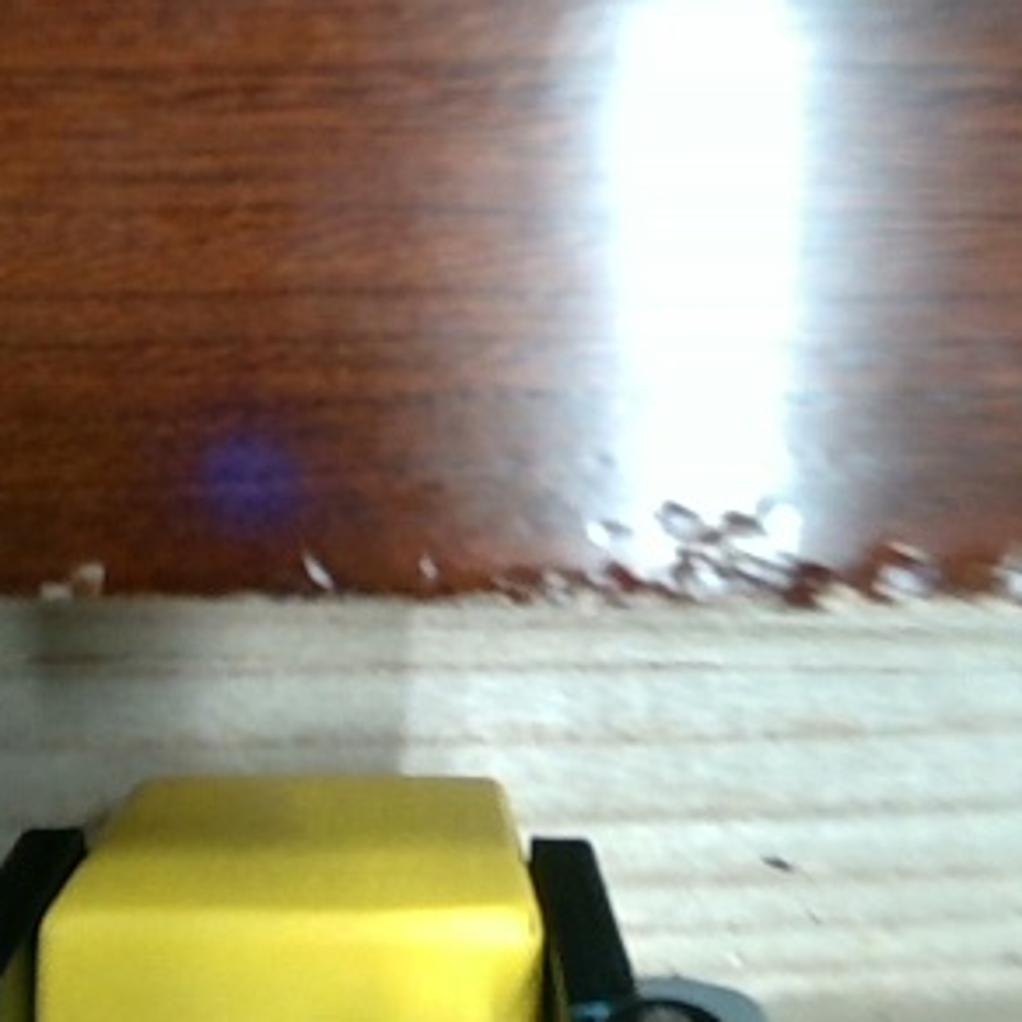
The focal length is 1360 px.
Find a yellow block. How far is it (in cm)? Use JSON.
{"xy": [292, 971], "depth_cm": 13.6}
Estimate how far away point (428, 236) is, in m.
0.126
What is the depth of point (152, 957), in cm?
13.6
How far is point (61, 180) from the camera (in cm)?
12.3
